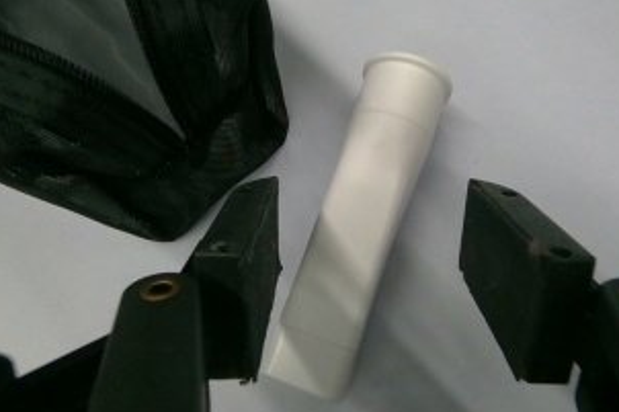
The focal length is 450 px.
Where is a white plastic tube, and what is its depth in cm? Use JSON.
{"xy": [408, 87], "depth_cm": 11.9}
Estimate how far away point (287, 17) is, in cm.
16.4
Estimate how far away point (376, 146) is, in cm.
11.5
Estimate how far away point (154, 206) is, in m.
0.118
